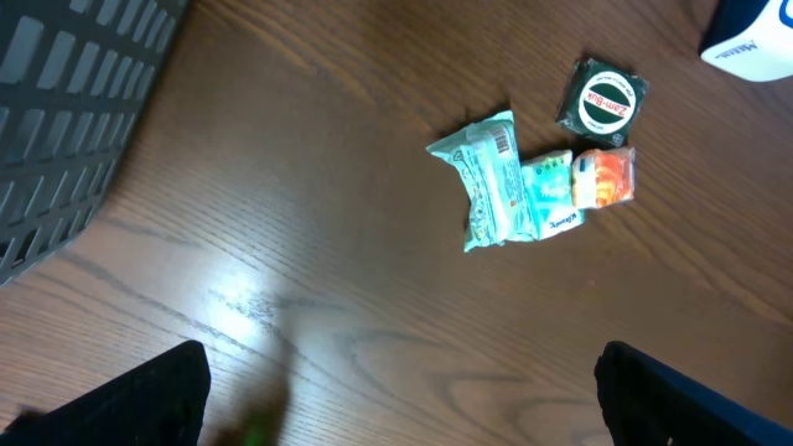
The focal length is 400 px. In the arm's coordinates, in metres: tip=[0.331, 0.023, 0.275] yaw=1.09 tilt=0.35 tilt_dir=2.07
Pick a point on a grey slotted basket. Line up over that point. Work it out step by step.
Grey slotted basket: at (83, 47)
Going straight down, the gripper lands at: (337, 209)
Error right in the picture: about -0.131 m
Error up in the picture: about 0.101 m
Picture right, in the arm's axes = (cos(yaw), sin(yaw)) = (cos(1.09), sin(1.09)) = (0.462, 0.887)
Picture up, in the arm's axes = (-sin(yaw), cos(yaw)) = (-0.887, 0.462)
Move = error right * picture right + error up * picture up = -0.131 * (0.462, 0.887) + 0.101 * (-0.887, 0.462) = (-0.150, -0.070) m
Target = tip + move = (0.331, 0.023) + (-0.150, -0.070) = (0.181, -0.047) m
Distance to move = sqrt((-0.150)^2 + (-0.070)^2) = 0.166 m
Lined up to begin with (within 0.02 m)? 0.166 >= 0.02, so no
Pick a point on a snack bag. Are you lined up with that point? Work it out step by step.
Snack bag: at (604, 185)
Going straight down, the gripper lands at: (337, 209)
Error right in the picture: about 0.234 m
Error up in the picture: about 0.025 m
Picture right, in the arm's axes = (cos(yaw), sin(yaw)) = (cos(1.09), sin(1.09)) = (0.462, 0.887)
Picture up, in the arm's axes = (-sin(yaw), cos(yaw)) = (-0.887, 0.462)
Move = error right * picture right + error up * picture up = 0.234 * (0.462, 0.887) + 0.025 * (-0.887, 0.462) = (0.086, 0.219) m
Target = tip + move = (0.331, 0.023) + (0.086, 0.219) = (0.417, 0.242) m
Distance to move = sqrt(0.086^2 + 0.219^2) = 0.235 m
Lined up (within 0.02 m)? 0.235 >= 0.02, so no
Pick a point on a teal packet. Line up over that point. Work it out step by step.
Teal packet: at (480, 149)
Going straight down, the gripper lands at: (337, 209)
Error right in the picture: about 0.120 m
Error up in the picture: about 0.055 m
Picture right, in the arm's axes = (cos(yaw), sin(yaw)) = (cos(1.09), sin(1.09)) = (0.462, 0.887)
Picture up, in the arm's axes = (-sin(yaw), cos(yaw)) = (-0.887, 0.462)
Move = error right * picture right + error up * picture up = 0.120 * (0.462, 0.887) + 0.055 * (-0.887, 0.462) = (0.007, 0.132) m
Target = tip + move = (0.331, 0.023) + (0.007, 0.132) = (0.338, 0.155) m
Distance to move = sqrt(0.007^2 + 0.132^2) = 0.132 m
Lined up to begin with (within 0.02 m)? 0.132 >= 0.02, so no
